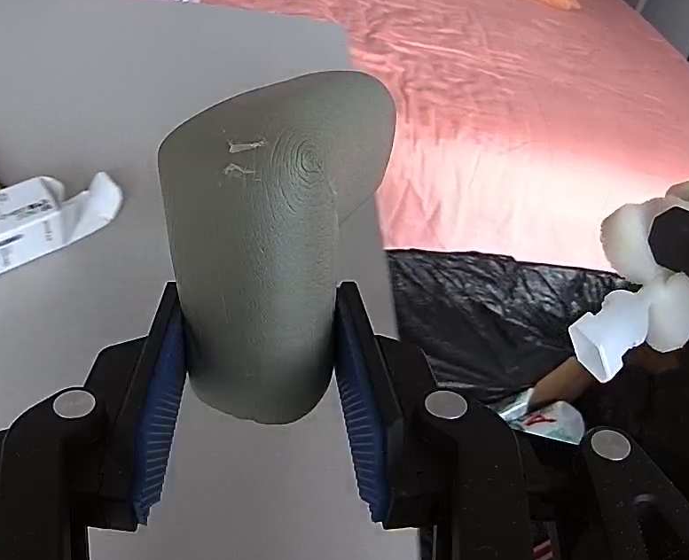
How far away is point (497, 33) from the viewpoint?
123.9 cm

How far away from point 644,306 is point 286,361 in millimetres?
108

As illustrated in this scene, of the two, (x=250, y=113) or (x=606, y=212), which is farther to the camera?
(x=606, y=212)

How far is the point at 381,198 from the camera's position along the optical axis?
95.3 cm

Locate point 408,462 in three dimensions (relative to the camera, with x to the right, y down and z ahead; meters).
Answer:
(0.010, 0.027, 0.077)

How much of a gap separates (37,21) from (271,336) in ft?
1.249

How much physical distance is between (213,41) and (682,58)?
1.907 metres

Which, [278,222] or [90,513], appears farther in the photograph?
[278,222]

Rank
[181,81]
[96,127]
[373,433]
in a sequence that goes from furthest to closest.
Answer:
[181,81] > [96,127] > [373,433]

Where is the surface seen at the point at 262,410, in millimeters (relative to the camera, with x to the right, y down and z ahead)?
(-16, 26, 107)

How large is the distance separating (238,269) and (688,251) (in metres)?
0.132

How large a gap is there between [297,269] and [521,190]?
0.967m

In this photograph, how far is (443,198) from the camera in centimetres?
97.4

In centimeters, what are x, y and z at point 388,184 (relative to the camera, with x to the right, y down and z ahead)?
(7.8, -16.2, 93.5)

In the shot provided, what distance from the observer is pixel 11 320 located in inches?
7.83

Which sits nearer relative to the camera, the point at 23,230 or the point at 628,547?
the point at 628,547

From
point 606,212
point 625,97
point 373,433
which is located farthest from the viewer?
point 625,97

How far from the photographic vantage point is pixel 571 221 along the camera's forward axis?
41.25 inches

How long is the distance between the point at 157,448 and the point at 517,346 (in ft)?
1.450

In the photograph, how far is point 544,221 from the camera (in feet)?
3.413

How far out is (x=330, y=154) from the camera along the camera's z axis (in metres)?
0.097

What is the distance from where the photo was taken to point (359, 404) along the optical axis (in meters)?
0.091

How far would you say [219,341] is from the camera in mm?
100
